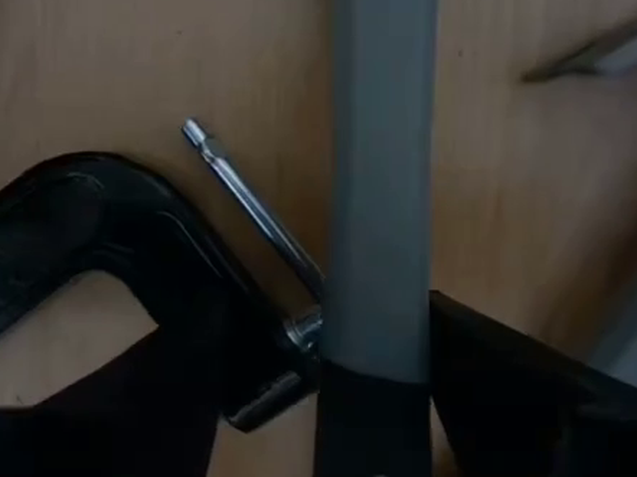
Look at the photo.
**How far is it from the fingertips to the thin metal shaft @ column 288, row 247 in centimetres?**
1.7 centimeters

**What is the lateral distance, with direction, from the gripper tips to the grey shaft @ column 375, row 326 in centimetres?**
right: 0.8 centimeters

